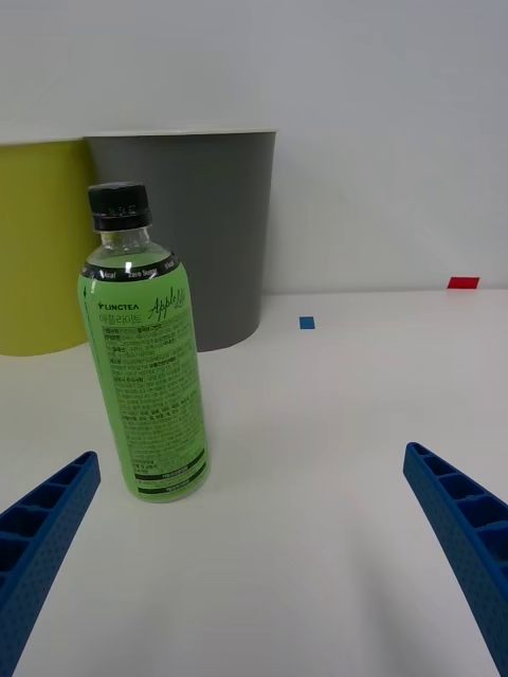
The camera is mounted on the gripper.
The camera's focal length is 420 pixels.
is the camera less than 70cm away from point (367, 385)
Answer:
yes
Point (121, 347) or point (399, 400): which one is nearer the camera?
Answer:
point (121, 347)
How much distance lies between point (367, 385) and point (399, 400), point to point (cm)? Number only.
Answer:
3.5
